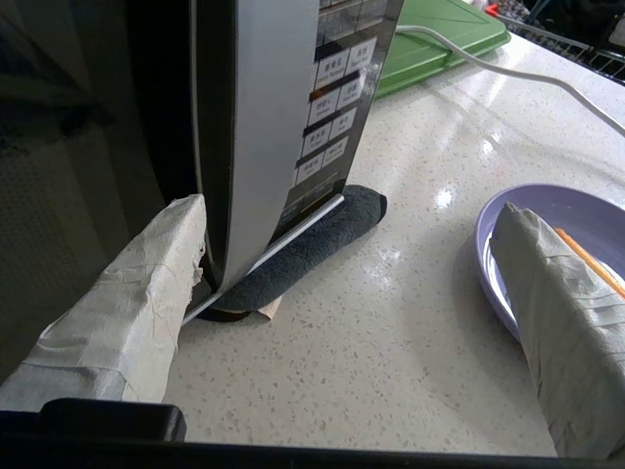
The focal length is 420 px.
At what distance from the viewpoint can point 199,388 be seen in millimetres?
236

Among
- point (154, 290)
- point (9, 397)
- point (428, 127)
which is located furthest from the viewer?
point (428, 127)

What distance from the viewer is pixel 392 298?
0.979 feet

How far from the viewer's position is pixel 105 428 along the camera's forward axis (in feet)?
0.199

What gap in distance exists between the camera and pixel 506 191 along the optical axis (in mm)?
353

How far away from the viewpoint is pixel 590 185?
43.5 centimetres

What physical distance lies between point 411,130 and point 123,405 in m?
0.419

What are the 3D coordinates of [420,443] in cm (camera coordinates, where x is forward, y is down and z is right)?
(23.8, 11.9, 6.1)

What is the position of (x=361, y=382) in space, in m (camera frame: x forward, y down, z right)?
(0.254, 0.090, 0.029)

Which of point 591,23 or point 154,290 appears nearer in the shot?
point 154,290

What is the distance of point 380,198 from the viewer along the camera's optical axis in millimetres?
341

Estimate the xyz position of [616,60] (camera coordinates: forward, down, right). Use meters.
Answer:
(0.974, -0.404, 0.709)

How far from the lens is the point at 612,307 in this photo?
85 millimetres

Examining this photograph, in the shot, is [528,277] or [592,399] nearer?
[592,399]

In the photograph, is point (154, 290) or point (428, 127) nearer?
point (154, 290)

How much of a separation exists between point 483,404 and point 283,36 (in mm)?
241

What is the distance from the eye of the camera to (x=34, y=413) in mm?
63

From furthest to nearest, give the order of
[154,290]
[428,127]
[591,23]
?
1. [591,23]
2. [428,127]
3. [154,290]

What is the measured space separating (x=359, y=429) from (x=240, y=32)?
21.2 centimetres

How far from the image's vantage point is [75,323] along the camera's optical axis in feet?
0.258

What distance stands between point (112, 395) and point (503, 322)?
11.30 inches

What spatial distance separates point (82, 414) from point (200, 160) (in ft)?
0.315

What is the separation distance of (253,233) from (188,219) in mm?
67
